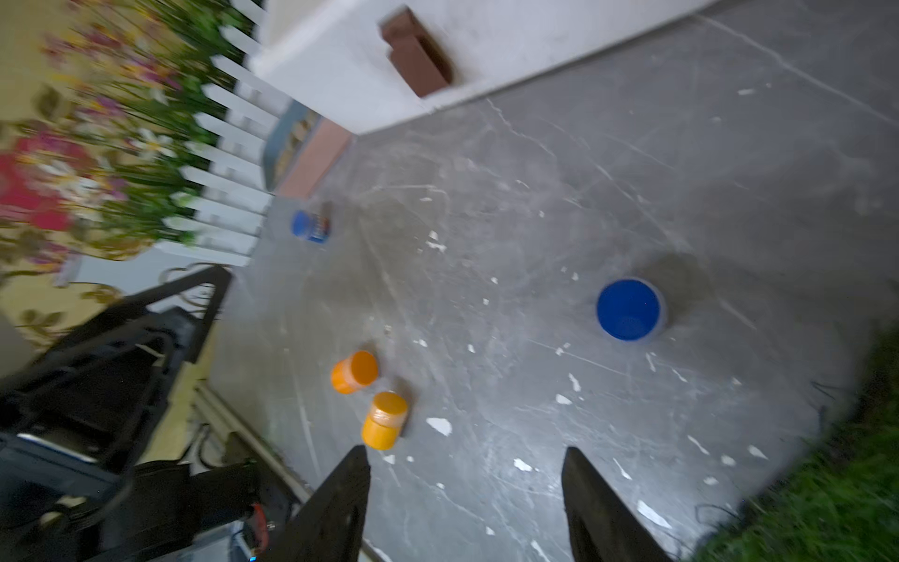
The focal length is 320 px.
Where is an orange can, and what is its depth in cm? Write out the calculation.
Position in the image: (354, 373)
Edge pixels: (332, 383), (376, 361)
Span in pixels = sqrt((376 - 332)^2 + (383 - 361)^2) = 49 px
Physical span: about 4.9 cm
Depth = focal length * physical span / span in pixels = 320 * 4.9 / 49 = 32.0 cm
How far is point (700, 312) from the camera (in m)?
0.179
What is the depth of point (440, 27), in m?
0.219
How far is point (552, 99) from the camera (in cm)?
25.5
